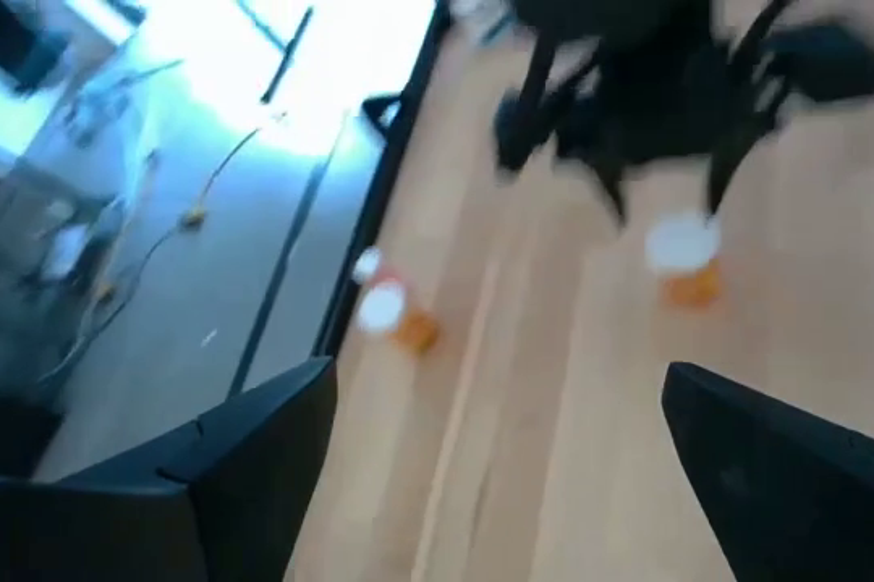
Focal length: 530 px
- If the arm must approach the white cap at (382,306) from the side without crossing over the white-capped orange bottle at (682,248) in the image, should it come from the right or left?
- Left
- In a horizontally flipped copy of this image, which side of the white-capped orange bottle at (682,248) would the white cap at (382,306) be on, left or right?
- Right
